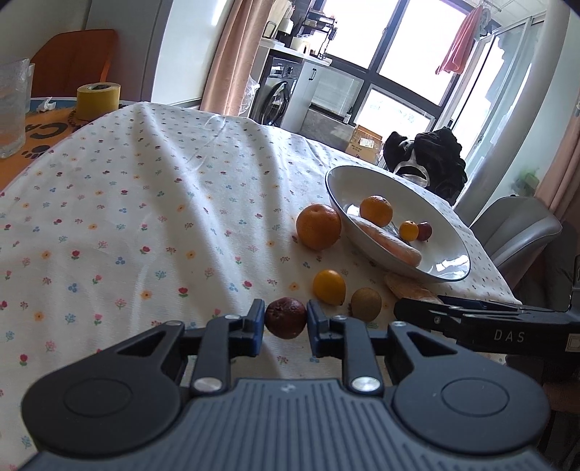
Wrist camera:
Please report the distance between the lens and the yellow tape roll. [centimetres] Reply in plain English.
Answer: The camera sees the yellow tape roll at a depth of 30.2 centimeters.
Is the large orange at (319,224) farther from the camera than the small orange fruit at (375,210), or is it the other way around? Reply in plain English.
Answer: Between the large orange at (319,224) and the small orange fruit at (375,210), the one lying at greater depth is the small orange fruit.
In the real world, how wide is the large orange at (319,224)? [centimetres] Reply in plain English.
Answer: The span of the large orange at (319,224) from edge to edge is 4.1 centimeters.
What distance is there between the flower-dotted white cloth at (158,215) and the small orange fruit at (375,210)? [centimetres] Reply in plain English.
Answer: The flower-dotted white cloth at (158,215) and the small orange fruit at (375,210) sit about 22.6 centimeters from each other.
